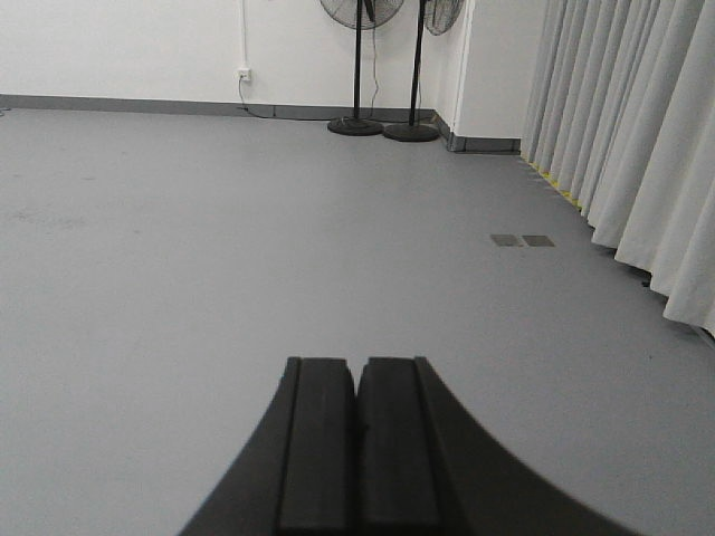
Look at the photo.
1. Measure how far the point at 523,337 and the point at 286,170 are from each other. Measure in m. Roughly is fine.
1.74 meters
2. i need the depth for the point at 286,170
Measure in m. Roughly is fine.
3.02 meters
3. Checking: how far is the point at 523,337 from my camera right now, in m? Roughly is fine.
1.70 meters
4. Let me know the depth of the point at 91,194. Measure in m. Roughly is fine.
2.58 meters
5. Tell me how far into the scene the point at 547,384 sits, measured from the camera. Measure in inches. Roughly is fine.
59 inches
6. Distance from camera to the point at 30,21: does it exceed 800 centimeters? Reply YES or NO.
NO
